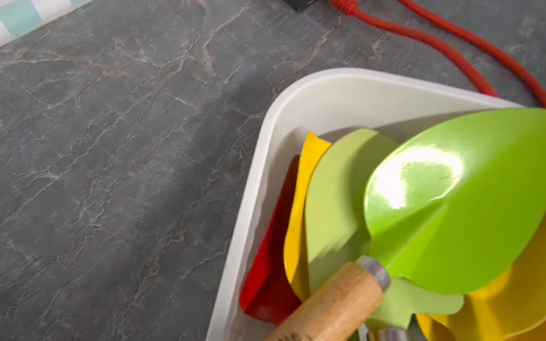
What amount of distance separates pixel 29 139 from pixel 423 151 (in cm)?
24.5

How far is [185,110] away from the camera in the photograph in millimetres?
237

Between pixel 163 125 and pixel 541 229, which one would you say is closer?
pixel 541 229

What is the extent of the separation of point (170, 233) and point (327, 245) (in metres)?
0.093

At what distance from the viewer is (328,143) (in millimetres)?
194

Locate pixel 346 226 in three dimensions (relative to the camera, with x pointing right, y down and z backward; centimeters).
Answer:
(3.7, 2.8, -17.6)

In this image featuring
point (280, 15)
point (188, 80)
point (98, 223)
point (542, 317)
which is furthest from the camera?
point (280, 15)

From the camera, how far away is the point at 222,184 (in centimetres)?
21.3

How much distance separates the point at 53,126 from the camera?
21.6 cm

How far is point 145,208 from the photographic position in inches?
7.77

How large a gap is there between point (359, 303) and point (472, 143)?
3.71 inches

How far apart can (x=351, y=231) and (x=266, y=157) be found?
58 mm

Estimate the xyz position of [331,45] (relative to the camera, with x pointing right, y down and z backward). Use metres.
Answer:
(0.046, -0.095, -0.285)

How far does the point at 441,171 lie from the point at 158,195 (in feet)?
0.525

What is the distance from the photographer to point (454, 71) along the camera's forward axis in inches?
11.39

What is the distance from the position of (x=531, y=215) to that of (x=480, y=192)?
0.084 ft

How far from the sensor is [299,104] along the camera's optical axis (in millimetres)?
180

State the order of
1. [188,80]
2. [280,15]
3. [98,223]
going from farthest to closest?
[280,15] → [188,80] → [98,223]

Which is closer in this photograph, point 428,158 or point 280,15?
point 428,158

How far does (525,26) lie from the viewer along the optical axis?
0.327 metres

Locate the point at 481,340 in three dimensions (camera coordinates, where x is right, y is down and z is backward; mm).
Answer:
(98, 77, -166)

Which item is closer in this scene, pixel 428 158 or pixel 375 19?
pixel 428 158

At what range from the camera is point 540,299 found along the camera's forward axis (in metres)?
0.170
